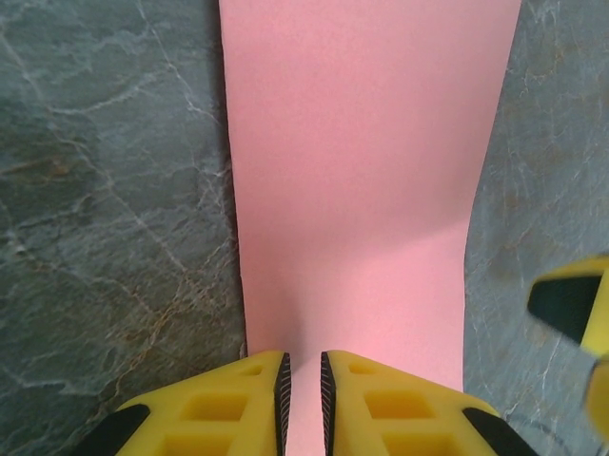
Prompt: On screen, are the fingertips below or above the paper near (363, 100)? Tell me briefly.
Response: In the photo, the fingertips are below the paper near (363, 100).

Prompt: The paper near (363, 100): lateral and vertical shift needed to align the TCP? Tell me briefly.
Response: Slide 1.5 centimetres to the right and 6.0 centimetres up.

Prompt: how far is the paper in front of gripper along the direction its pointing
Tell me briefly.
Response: The paper is 3.5 centimetres ahead.

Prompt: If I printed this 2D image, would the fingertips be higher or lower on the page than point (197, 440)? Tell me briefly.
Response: In the 2D image, the fingertips appear higher than point (197, 440).

